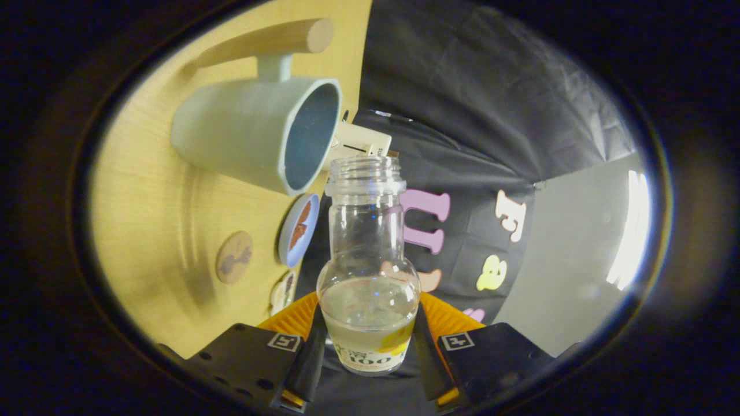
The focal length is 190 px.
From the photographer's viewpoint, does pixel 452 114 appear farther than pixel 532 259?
No

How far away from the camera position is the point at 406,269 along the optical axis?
10.1 cm

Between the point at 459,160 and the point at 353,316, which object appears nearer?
the point at 353,316

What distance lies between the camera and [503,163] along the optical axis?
105.0 centimetres

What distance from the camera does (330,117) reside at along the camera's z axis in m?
0.142

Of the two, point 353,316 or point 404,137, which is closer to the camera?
point 353,316

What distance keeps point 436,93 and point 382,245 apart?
3.221 ft

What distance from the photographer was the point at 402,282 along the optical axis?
95 millimetres

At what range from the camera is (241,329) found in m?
0.061

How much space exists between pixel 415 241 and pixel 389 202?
0.841 metres

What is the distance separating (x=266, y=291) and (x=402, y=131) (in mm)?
1060

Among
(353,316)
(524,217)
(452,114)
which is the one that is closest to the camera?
(353,316)

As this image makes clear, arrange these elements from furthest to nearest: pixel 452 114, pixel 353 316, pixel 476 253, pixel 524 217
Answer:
pixel 524 217 > pixel 476 253 > pixel 452 114 > pixel 353 316

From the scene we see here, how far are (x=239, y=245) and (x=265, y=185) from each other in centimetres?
20.3

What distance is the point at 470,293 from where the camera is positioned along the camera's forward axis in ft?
3.053

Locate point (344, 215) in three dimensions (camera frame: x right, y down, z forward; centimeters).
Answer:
(-1.5, 0.0, 9.2)

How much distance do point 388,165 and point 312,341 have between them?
4.28 inches

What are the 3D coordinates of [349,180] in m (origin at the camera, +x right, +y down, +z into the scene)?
(-0.012, -0.019, 0.088)

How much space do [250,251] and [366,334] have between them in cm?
27.3

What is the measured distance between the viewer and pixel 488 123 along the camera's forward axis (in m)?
0.799

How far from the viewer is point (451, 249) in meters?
0.931

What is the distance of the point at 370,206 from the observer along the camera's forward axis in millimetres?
90

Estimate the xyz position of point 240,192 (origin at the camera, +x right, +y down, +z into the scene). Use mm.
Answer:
(-180, -35, 205)
